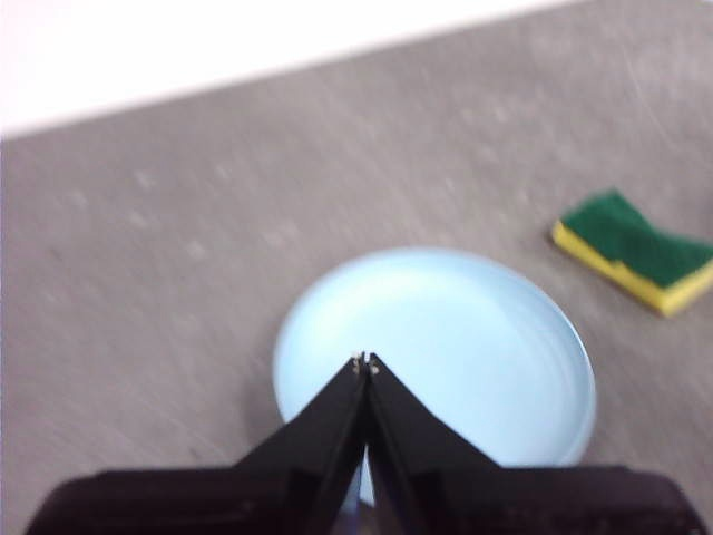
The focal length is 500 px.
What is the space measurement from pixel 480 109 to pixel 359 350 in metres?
0.41

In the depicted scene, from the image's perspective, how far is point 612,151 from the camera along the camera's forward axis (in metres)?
0.56

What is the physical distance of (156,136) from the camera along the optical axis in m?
0.62

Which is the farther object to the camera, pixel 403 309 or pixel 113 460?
pixel 403 309

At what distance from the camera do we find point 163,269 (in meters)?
0.44

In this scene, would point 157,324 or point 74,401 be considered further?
point 157,324

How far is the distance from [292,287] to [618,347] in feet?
0.83

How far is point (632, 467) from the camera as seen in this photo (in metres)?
0.30

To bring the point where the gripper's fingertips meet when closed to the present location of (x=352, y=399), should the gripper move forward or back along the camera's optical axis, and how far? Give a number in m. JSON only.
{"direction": "back", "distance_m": 0.029}

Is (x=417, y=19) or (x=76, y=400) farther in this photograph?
(x=417, y=19)

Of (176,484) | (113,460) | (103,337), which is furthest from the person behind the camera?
(103,337)

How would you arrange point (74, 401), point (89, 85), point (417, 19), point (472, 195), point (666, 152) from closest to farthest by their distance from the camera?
point (74, 401) → point (472, 195) → point (666, 152) → point (89, 85) → point (417, 19)

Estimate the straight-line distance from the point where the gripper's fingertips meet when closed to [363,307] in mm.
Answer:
259

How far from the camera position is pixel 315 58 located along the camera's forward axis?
753 millimetres

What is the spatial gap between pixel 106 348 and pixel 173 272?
0.09 meters

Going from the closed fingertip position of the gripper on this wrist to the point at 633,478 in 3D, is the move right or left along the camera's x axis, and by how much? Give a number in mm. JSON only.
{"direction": "right", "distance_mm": 30}

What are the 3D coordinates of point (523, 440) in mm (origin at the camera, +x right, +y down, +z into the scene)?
(96, 105, 309)

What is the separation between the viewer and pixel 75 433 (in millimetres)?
328

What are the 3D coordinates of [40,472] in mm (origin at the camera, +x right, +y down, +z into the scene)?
(-198, 124, 309)

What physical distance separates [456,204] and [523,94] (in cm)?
26.3

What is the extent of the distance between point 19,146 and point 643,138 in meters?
0.73

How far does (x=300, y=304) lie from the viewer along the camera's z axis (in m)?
0.41

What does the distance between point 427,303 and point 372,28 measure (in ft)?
1.77

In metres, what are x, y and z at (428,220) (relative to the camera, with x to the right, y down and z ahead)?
(0.061, -0.046, 0.484)

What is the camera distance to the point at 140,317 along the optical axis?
0.40m

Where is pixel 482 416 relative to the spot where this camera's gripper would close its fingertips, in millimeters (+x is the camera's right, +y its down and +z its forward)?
(75, 67, 189)

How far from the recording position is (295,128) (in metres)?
0.63
